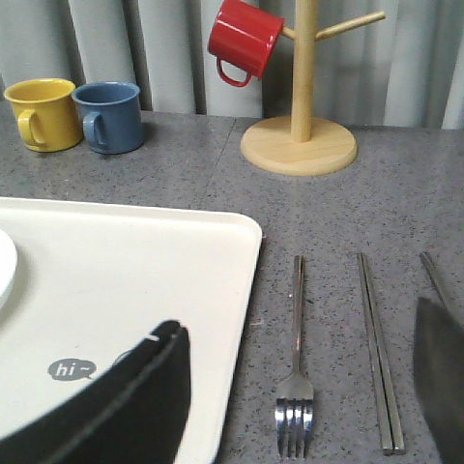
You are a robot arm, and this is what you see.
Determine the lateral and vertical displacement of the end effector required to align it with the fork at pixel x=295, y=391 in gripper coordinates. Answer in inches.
Go 0.2in left and 5.9in down.

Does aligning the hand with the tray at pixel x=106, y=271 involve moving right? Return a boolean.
false

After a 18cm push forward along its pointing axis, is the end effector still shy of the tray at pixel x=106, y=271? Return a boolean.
true

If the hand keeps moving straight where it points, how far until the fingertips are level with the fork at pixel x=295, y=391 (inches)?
I'd say 6.5in.

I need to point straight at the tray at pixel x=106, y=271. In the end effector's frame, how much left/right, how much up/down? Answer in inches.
It's 6.6in left and 4.4in down.

